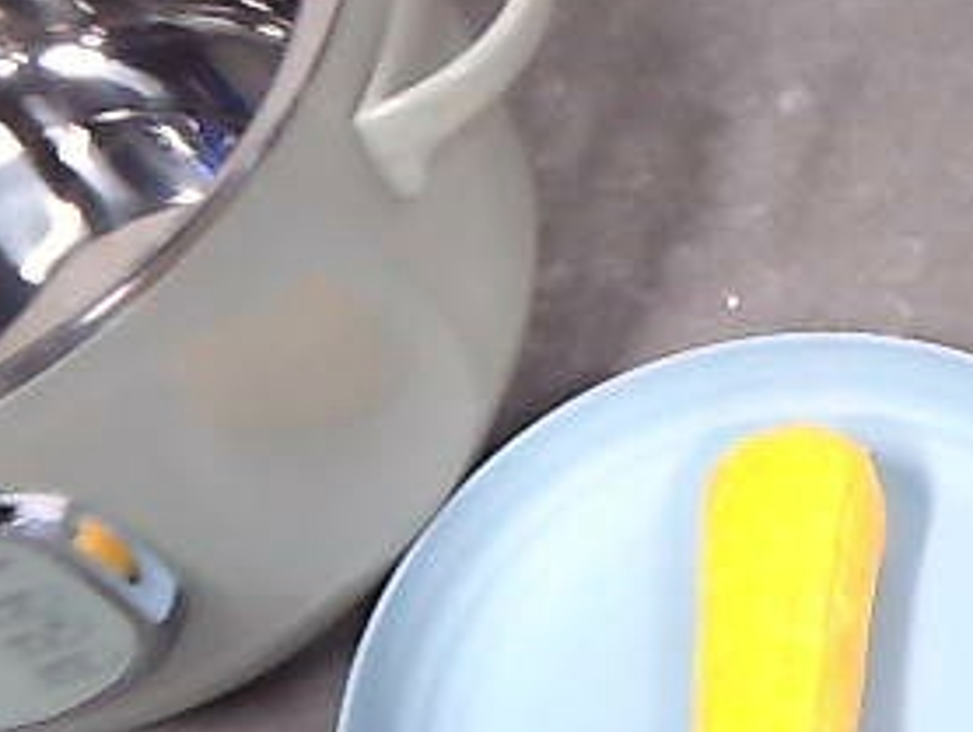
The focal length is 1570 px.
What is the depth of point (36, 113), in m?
0.446
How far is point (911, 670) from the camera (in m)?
0.359
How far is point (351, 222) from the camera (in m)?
0.328
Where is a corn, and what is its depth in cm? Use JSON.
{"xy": [796, 506], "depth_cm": 34.5}
